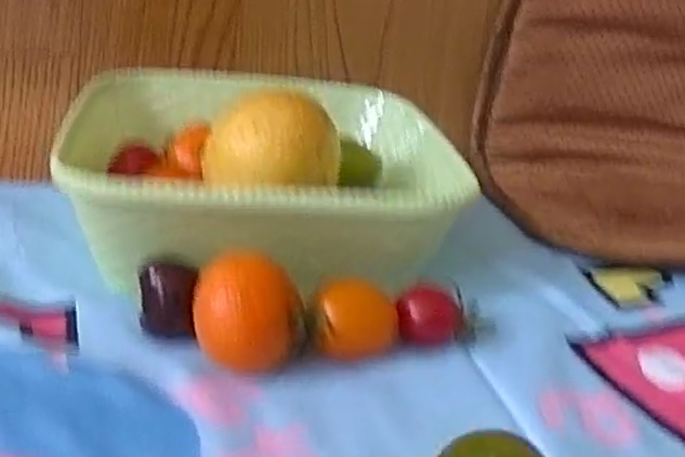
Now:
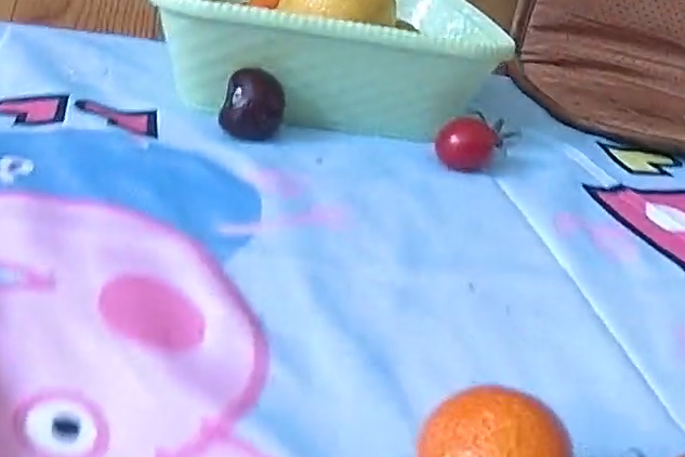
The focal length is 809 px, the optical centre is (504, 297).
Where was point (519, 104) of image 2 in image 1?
[487, 227]
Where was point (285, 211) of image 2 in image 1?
[226, 444]
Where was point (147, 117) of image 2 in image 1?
[65, 317]
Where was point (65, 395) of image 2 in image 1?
out of view
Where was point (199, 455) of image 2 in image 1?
out of view
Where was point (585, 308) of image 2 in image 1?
out of view
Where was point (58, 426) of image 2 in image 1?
out of view
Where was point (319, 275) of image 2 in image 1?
out of view
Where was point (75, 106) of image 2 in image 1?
out of view
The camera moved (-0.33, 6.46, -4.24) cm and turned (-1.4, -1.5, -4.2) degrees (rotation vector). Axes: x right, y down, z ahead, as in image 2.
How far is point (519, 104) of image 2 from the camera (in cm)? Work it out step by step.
Match in image 1: (487, 227)
Lens distortion: small
With the camera's turn undone = (487, 227) rotated by (1.4, 1.5, 4.2) degrees = (514, 207)
Shift in y = 207 - 104 = 103 px
Pixels from centre = 207 - 297 = -90 px
Depth = (focal length × move down - pixels from centre × move ahead) / shift = (809 × 6.46 - (-90) × (-4.24)) / 103 = (5226.14 - 381.6) / 103 = 4844.54 / 103 = 47.0 cm
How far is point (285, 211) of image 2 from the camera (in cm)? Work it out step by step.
Match in image 1: (226, 444)
Lens distortion: too large to triangulate
Depth by eye ≈ 28.0 cm
